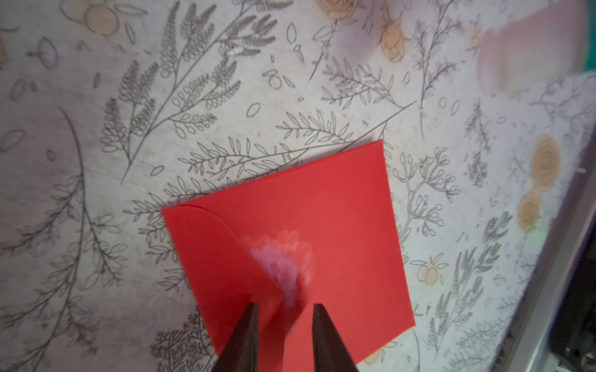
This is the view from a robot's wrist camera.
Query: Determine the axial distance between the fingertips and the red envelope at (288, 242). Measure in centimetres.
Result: 1.5 centimetres
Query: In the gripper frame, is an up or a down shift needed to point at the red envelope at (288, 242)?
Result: up
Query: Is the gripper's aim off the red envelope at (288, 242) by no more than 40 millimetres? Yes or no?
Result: yes
